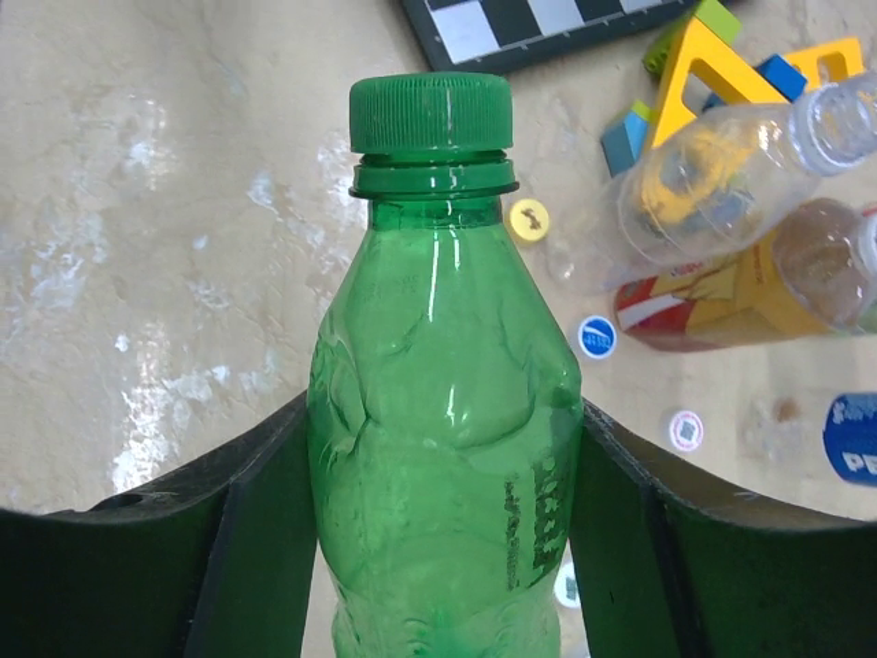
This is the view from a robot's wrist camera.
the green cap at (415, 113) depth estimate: 9 cm
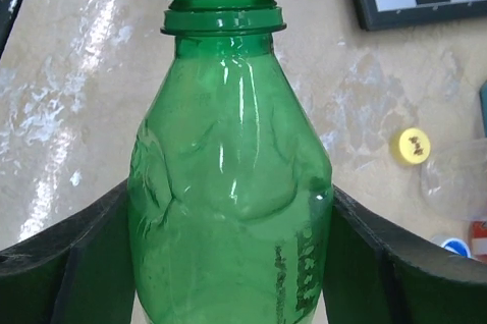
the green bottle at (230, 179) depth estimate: 9 cm
